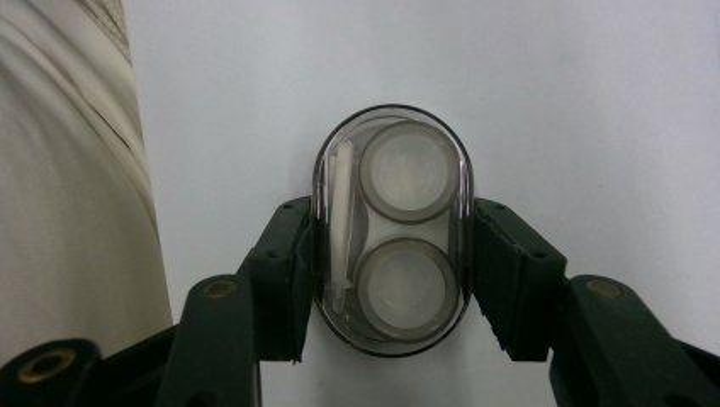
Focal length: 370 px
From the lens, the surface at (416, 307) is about 9 centimeters away.
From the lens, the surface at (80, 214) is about 15 centimeters away.
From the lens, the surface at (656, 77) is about 11 centimeters away.
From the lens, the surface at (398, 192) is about 10 centimeters away.
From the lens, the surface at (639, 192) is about 11 centimeters away.
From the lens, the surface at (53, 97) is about 16 centimeters away.
